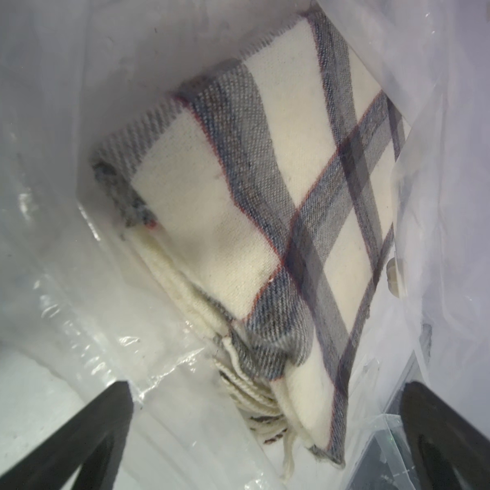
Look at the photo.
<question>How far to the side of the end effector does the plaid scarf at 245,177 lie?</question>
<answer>left by 1.3 cm</answer>
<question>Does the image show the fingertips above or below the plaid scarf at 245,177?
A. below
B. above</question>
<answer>A.</answer>
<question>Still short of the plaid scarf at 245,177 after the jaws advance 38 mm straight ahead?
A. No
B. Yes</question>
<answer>B.</answer>
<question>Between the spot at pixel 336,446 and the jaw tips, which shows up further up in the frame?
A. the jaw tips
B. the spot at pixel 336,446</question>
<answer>A.</answer>
